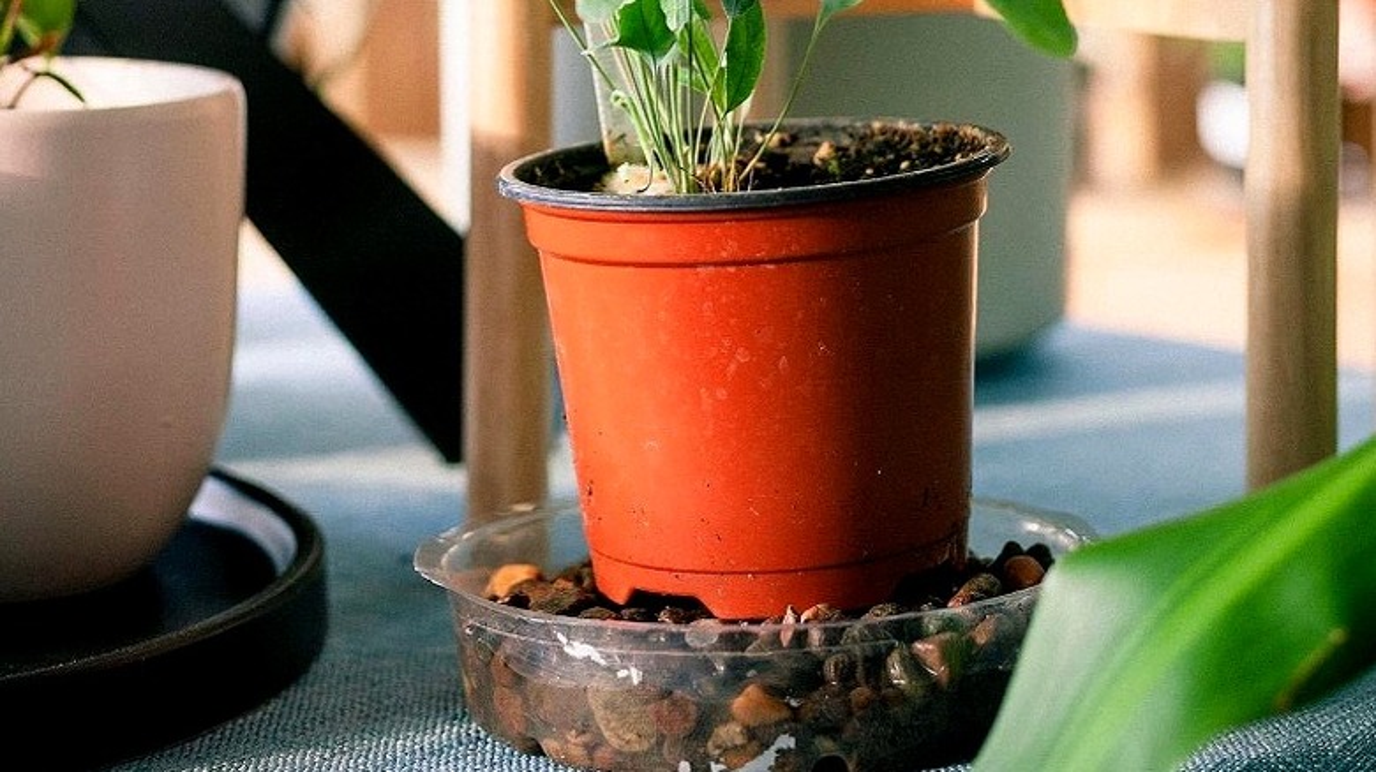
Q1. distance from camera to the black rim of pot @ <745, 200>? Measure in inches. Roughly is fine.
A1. Its depth is about 27 inches.

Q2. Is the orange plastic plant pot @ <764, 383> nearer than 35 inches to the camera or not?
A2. yes

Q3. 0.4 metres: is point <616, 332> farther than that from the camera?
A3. yes

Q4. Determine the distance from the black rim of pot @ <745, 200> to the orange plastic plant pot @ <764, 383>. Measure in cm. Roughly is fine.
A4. Best guess: 5 centimetres.

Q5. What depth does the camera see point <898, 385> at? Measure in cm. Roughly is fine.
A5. Around 71 centimetres.

